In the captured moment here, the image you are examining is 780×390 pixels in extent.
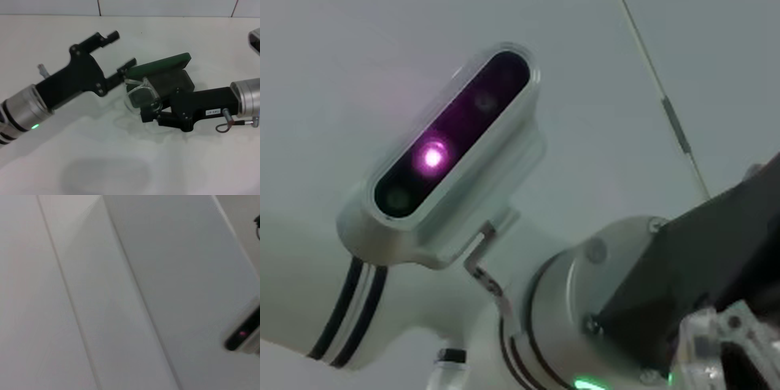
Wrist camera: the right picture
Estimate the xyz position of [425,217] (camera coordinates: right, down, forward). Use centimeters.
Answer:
(-3.3, 0.8, 33.8)

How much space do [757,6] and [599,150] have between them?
0.14 m

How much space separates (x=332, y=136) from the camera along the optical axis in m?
0.68

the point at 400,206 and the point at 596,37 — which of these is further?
the point at 596,37

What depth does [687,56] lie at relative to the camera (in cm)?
66.2

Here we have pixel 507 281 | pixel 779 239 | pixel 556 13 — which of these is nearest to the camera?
pixel 779 239

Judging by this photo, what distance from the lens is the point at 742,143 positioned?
0.68 m

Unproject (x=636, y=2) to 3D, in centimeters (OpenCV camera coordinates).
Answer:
(7.9, -13.1, 65.5)

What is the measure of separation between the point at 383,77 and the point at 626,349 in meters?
0.37

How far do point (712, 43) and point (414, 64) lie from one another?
0.21 m

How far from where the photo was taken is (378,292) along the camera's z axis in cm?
41.2

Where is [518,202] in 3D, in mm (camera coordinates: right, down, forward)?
(-1, 6, 690)

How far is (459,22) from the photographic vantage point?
2.171ft

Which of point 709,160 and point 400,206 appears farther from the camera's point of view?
point 709,160

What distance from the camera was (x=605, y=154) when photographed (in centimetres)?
67.9

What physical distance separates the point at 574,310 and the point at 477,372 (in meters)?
0.07

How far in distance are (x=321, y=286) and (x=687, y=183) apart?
13.74 inches

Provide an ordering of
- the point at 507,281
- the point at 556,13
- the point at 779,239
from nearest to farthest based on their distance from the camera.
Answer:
the point at 779,239, the point at 507,281, the point at 556,13

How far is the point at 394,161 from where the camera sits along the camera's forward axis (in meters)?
0.34

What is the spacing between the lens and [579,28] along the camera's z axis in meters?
0.66

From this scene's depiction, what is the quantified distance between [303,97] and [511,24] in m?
0.16

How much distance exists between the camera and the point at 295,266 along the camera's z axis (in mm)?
395
